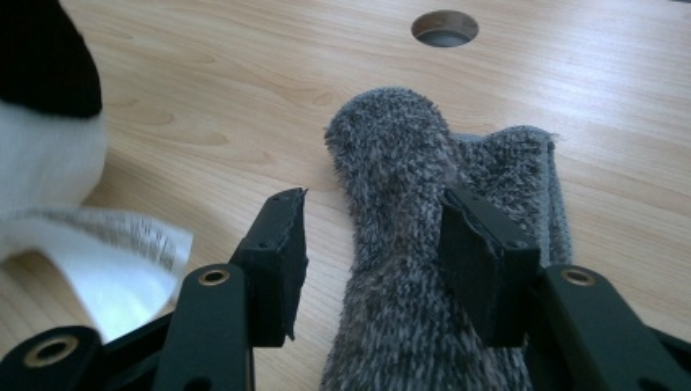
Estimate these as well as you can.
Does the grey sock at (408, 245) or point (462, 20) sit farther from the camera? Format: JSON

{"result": "point (462, 20)"}

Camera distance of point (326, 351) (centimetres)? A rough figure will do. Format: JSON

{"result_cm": 15}

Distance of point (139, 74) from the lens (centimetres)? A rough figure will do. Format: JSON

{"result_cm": 28}

